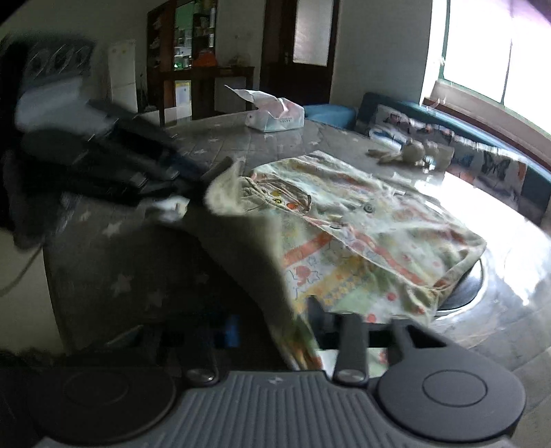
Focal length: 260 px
| the surface at (x=195, y=54) depth estimate | 276.7 cm. |
| the tissue pack at (x=275, y=115) depth from viewpoint | 54.1 cm. |
| d(the round inset at (x=464, y=286), the patterned shirt at (x=372, y=234)) | 12.6 cm. |
| the round inset at (x=464, y=286) depth | 22.2 cm. |
| the patterned shirt at (x=372, y=234) camera depth | 27.0 cm. |
| camera depth of the surface at (x=275, y=71) | 233.9 cm. |
